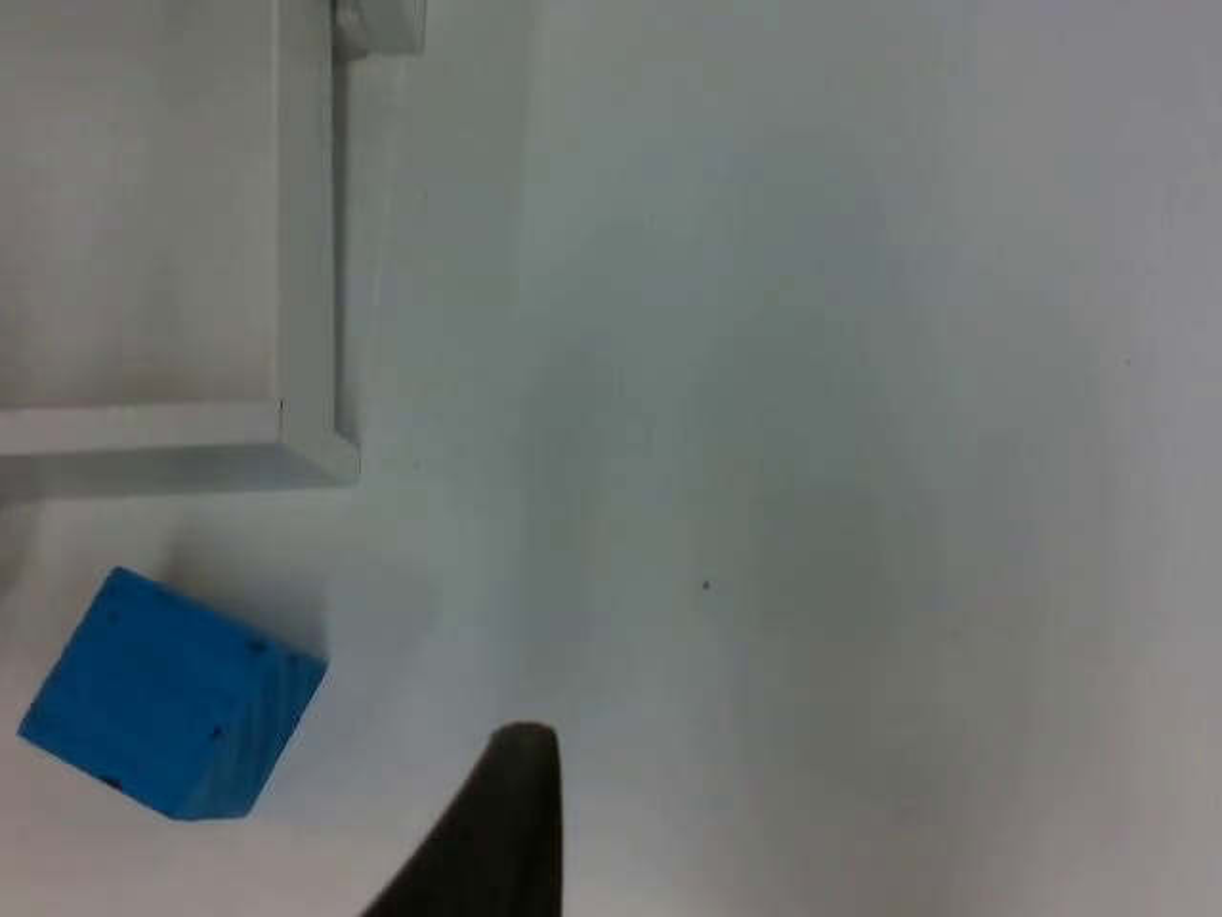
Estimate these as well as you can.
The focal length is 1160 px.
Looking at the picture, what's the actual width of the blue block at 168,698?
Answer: Close to 0.065 meters.
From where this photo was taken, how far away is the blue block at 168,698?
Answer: It's roughly 0.299 meters from the lens.
